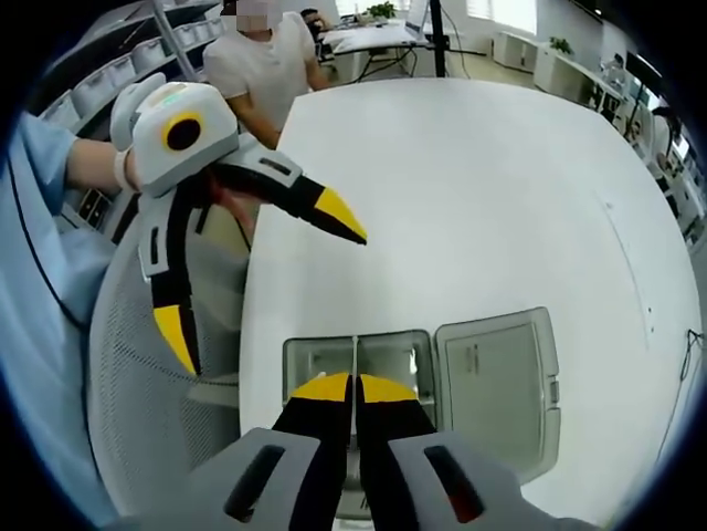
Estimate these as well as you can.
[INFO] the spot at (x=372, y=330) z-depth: 0.213 meters
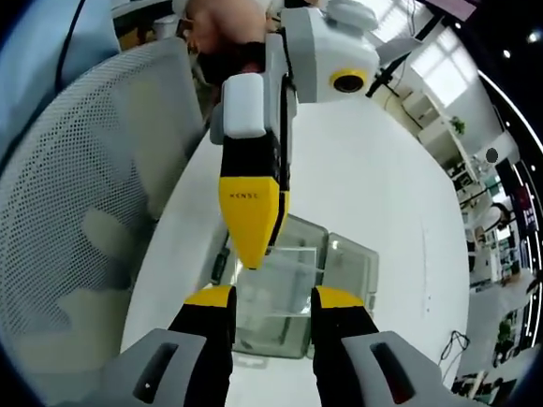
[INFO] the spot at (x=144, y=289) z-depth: 0.170 meters
